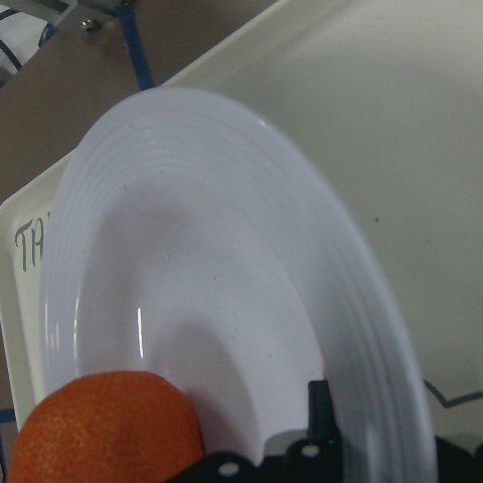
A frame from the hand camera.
What is the full left/right, up/down, forward/back move of the jaws toward the orange at pixel x=103, y=429?
Answer:
left: 8.2 centimeters, down: 0.6 centimeters, back: 0.0 centimeters
